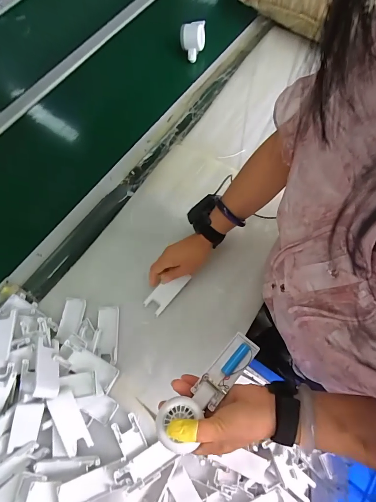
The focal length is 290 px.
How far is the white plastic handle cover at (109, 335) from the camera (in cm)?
53.9
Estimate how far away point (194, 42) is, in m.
0.761
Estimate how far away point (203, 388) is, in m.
0.365
